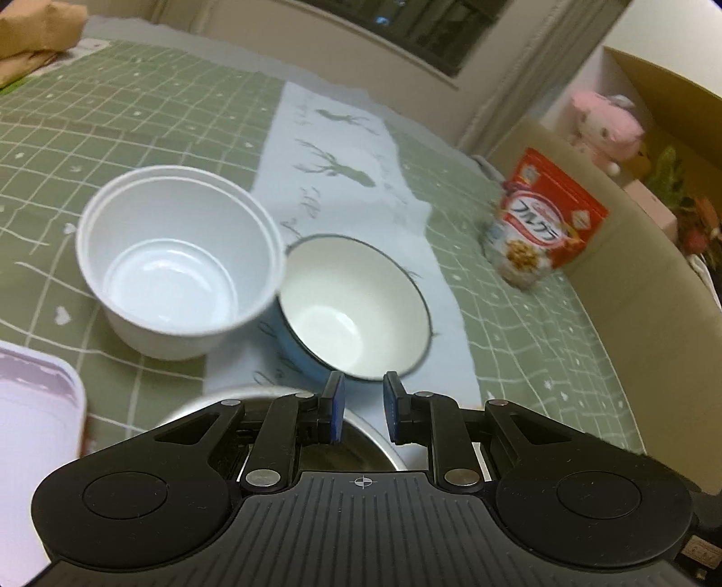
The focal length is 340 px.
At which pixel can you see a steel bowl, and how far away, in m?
(361,447), 0.201 m

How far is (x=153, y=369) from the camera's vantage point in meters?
0.204

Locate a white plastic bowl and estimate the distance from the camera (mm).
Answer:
(180, 266), 260 mm

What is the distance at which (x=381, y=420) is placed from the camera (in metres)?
0.279

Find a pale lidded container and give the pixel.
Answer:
[31, 429]

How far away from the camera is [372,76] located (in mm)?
1723

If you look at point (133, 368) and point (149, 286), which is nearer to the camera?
point (133, 368)

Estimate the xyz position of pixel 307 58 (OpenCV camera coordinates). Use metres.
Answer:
(-0.314, -1.409, 1.601)

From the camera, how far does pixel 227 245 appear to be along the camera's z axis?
0.267 metres

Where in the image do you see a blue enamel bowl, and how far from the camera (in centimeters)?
(357, 312), 33.8 centimeters

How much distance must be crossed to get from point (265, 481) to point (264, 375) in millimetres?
203

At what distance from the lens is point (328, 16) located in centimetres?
142.9

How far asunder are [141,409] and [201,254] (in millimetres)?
144

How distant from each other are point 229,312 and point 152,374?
8.4cm

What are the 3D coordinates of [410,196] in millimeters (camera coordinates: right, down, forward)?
(94, -197, 627)

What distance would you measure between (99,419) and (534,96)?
231.4 cm

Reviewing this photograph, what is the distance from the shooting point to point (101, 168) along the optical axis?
0.910 ft

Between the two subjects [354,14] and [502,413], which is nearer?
[502,413]

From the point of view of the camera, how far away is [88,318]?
0.192 metres

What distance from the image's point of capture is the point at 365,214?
0.456 m

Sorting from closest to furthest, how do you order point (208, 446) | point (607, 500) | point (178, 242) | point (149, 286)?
point (607, 500) < point (208, 446) < point (149, 286) < point (178, 242)
